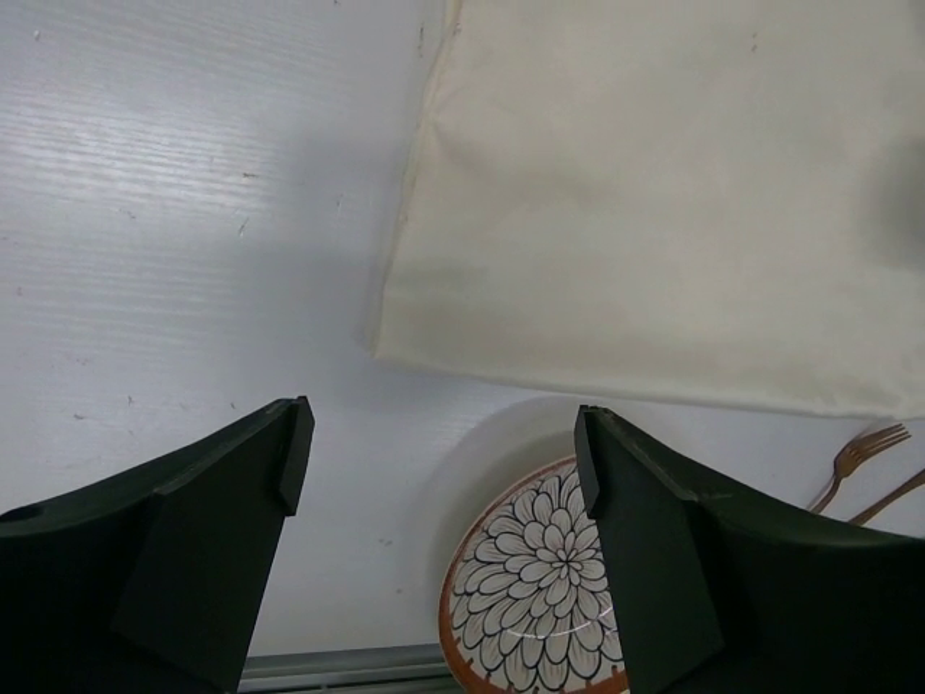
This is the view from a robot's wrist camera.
The straight-line distance between the gripper tips and the cloth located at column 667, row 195 is 26 cm.
The straight-line distance between the gripper tips and the plate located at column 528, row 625 is 32 cm.
